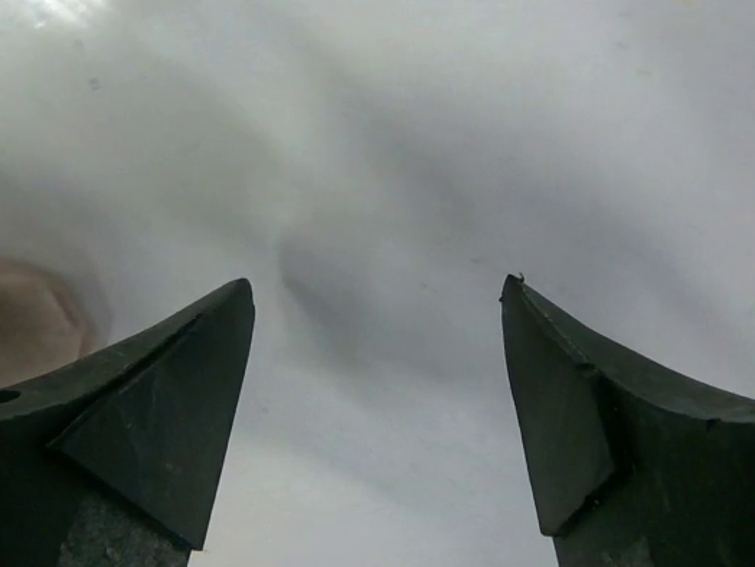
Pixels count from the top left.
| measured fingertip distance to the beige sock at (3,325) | 115mm |
